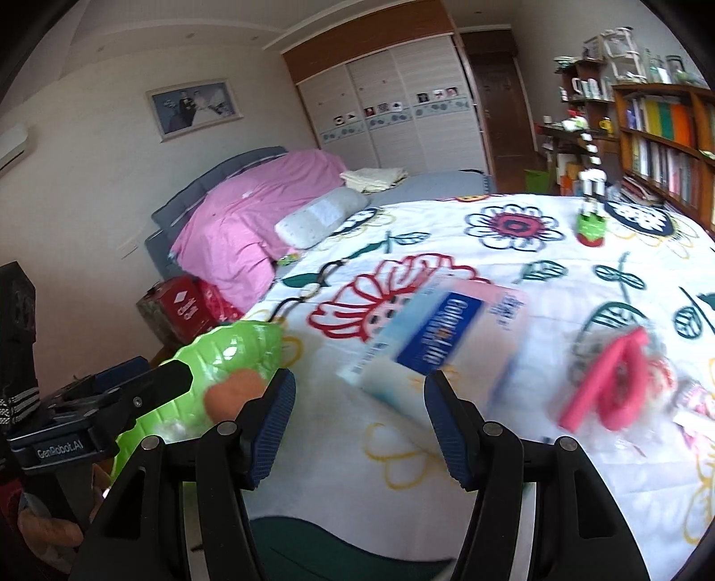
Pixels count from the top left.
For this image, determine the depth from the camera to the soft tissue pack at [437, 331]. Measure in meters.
Somewhere near 0.17m.

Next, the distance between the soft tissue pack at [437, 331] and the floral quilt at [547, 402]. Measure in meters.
Around 0.10m, point to point.

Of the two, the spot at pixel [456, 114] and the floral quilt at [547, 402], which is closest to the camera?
The floral quilt at [547, 402] is nearer the lens.

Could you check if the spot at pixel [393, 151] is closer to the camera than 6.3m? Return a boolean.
True

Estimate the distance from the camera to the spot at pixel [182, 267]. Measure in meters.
1.64m, roughly.

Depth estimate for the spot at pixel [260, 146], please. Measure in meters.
It's about 2.64m away.

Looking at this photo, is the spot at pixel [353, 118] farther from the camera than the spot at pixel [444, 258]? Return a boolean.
True

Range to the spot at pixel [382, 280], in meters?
Roughly 0.34m from the viewpoint.

